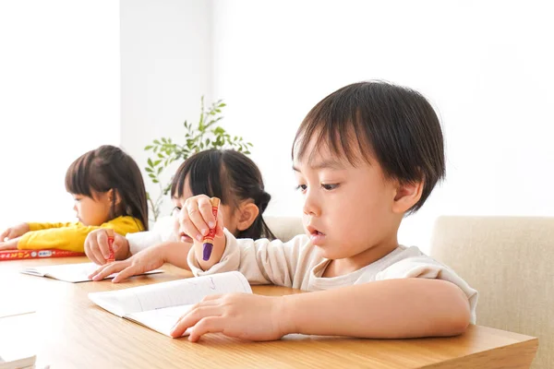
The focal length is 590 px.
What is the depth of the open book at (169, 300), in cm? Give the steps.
Edge pixels: (93, 303), (246, 279)
True size ~ 22.0 cm
Size in the image = sqrt((246 - 93)**2 + (303 - 279)**2) = 155 px
Distance = focal length * true size / size in the image = 590 * 22.0 / 155 = 83.7 cm
